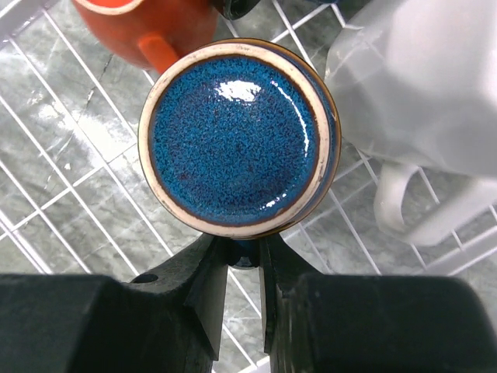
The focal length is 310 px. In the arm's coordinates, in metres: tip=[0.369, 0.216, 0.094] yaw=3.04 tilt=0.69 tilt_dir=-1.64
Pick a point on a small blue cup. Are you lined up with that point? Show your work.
Small blue cup: at (237, 136)
Spot straight below the gripper: (243, 222)
Gap right in the picture ~ 0.003 m
Gap up in the picture ~ 0.043 m
Picture right, in the arm's axes = (cos(yaw), sin(yaw)) = (cos(3.04), sin(3.04)) = (-0.995, 0.101)
Picture up, in the arm's axes = (-sin(yaw), cos(yaw)) = (-0.101, -0.995)
Move = gap right * picture right + gap up * picture up = 0.003 * (-0.995, 0.101) + 0.043 * (-0.101, -0.995) = (-0.007, -0.042) m
Goal = tip + move = (0.369, 0.216) + (-0.007, -0.042) = (0.362, 0.174) m
Length of the move = sqrt((-0.007)**2 + (-0.042)**2) = 0.043 m
Lined up (within 0.02 m)? 0.043 >= 0.02, so no
